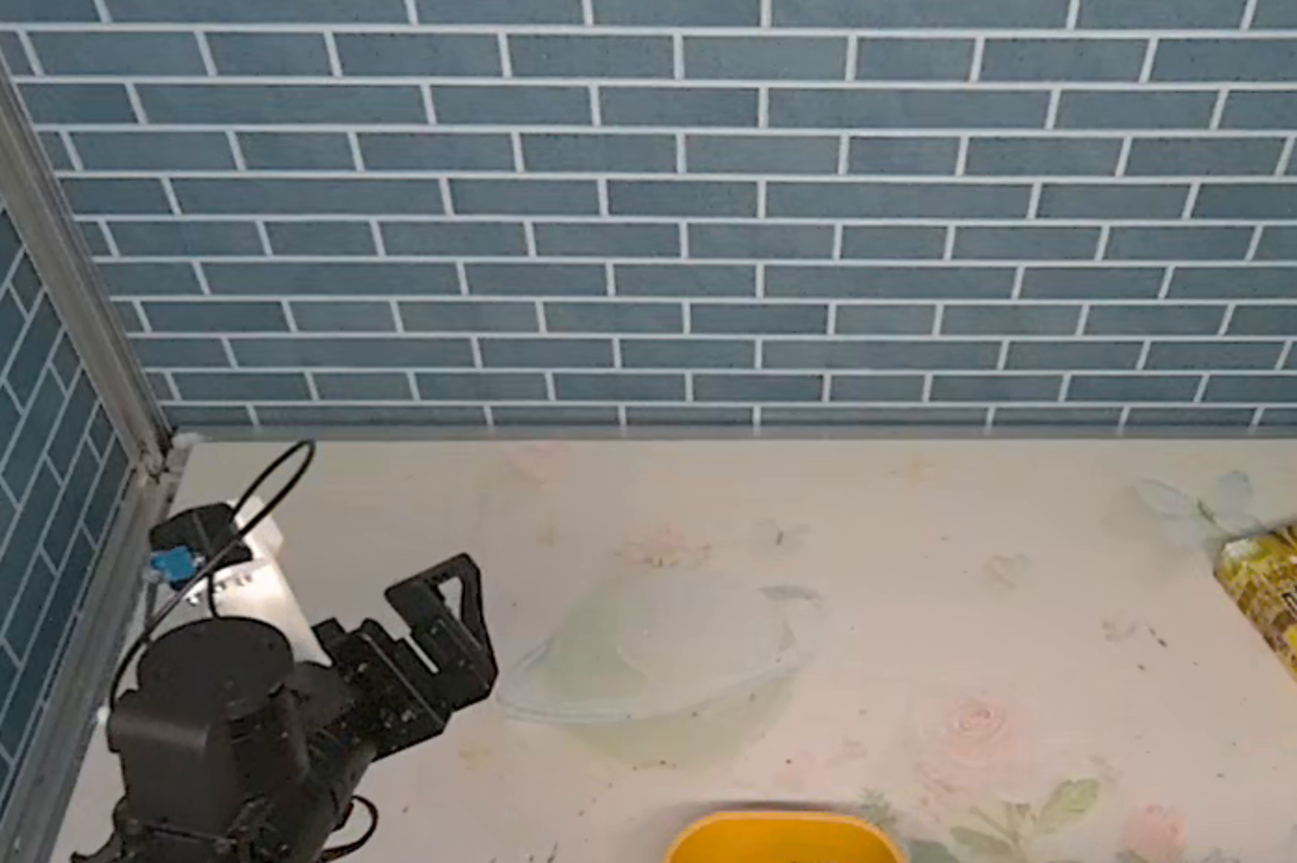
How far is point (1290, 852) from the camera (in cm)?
97.6
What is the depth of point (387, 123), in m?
1.032
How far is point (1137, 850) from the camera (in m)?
0.976
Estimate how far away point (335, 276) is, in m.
1.135
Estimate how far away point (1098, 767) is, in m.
1.023
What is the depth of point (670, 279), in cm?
113.9
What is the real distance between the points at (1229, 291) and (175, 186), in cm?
86.1
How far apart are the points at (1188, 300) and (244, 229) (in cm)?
78.3
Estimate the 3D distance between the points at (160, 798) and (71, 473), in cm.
73.7
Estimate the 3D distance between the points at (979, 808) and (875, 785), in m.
0.077
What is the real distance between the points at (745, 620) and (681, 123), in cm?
38.7
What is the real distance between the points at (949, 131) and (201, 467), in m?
0.708
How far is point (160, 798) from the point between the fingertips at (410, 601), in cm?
22.9
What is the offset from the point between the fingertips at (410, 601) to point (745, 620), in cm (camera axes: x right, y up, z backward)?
17.7, -2.7, -37.1
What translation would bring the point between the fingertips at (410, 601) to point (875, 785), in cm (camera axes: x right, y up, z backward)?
27.3, -14.5, -27.8
